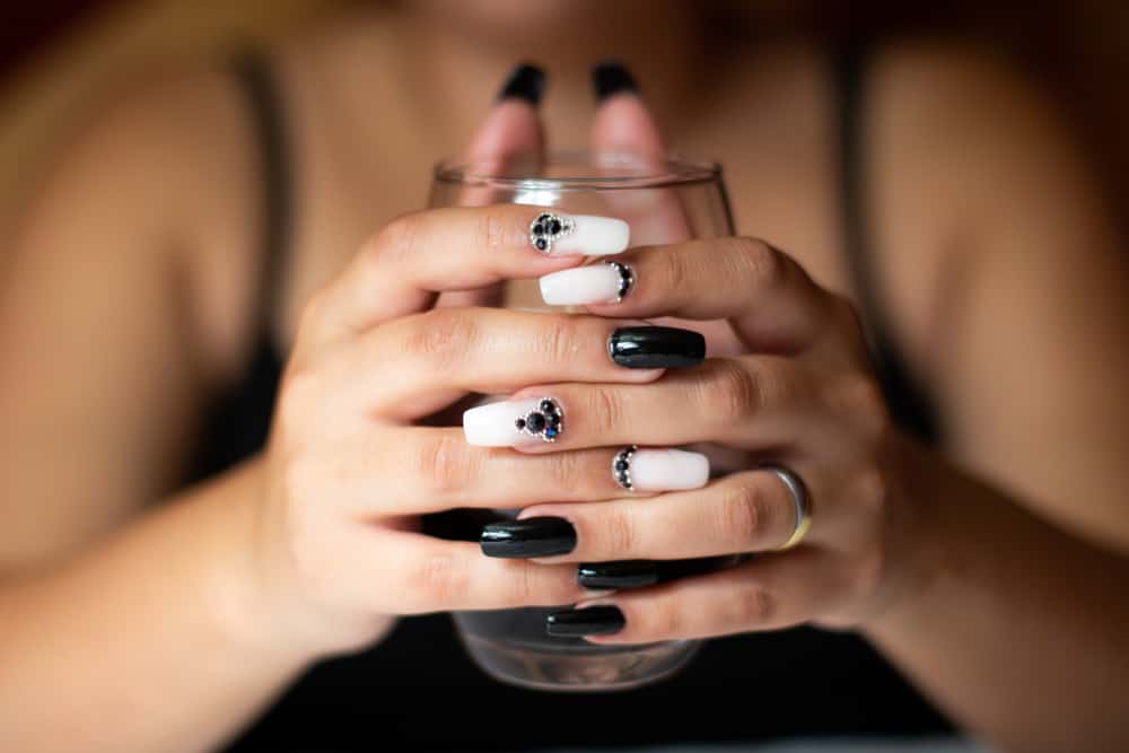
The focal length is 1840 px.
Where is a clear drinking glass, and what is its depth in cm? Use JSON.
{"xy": [650, 219], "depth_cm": 39.5}
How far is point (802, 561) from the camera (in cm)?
42.1
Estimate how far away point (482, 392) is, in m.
0.385
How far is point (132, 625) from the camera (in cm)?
48.5
